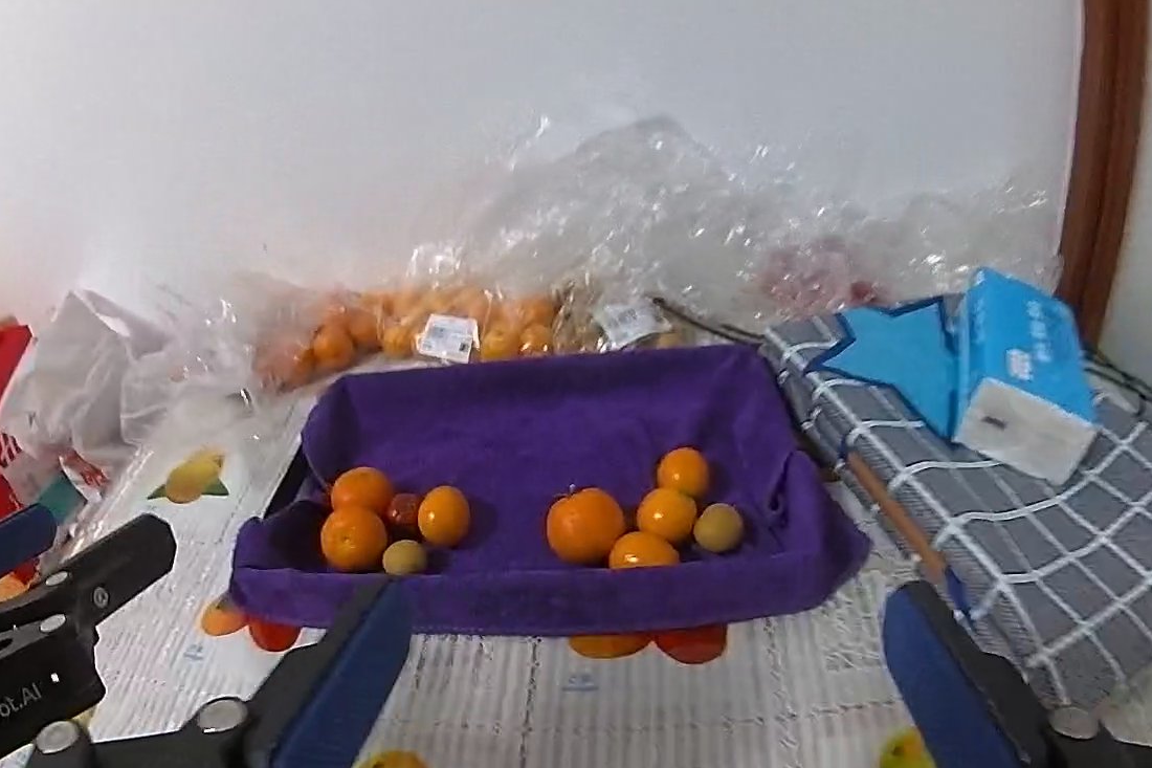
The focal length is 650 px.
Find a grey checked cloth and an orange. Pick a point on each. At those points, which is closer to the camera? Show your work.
Grey checked cloth: at (1081, 583), depth ~ 28.7 cm
Orange: at (585, 521), depth ~ 34.3 cm
Depths: 28.7 < 34.3
Closer to the camera: grey checked cloth
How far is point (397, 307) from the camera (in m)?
0.573
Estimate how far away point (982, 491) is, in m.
0.341
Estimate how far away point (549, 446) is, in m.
0.446
